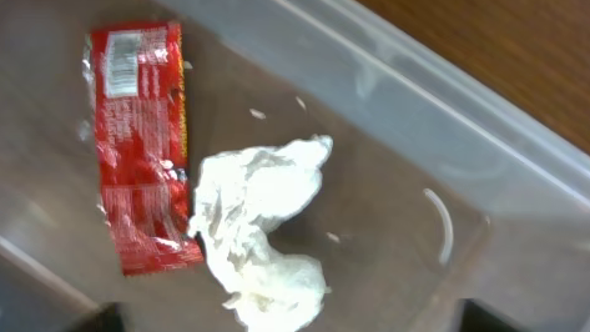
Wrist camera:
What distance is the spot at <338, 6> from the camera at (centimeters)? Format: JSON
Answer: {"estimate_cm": 21.5}
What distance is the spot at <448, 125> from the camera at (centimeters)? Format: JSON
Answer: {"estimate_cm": 21.0}
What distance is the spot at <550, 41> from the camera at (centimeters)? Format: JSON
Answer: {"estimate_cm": 21.0}
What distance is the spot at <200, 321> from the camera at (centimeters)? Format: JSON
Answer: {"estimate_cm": 21.6}
